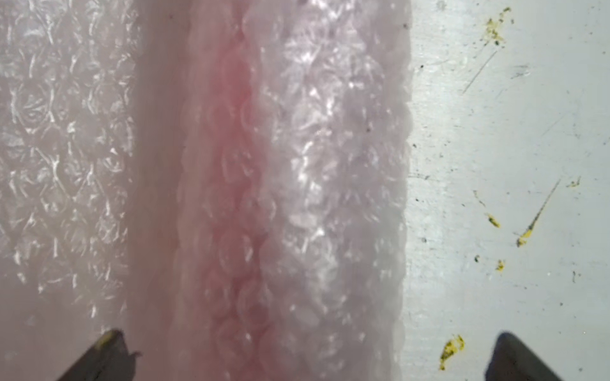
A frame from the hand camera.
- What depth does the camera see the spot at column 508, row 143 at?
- The spot at column 508, row 143 sits about 168 mm away.
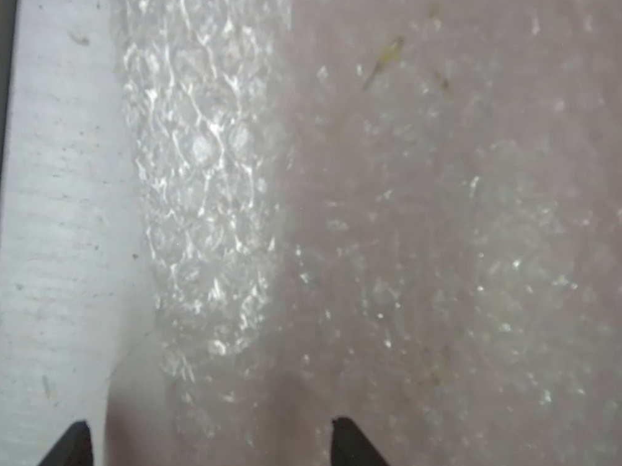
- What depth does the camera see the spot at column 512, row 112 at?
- The spot at column 512, row 112 sits about 123 mm away.
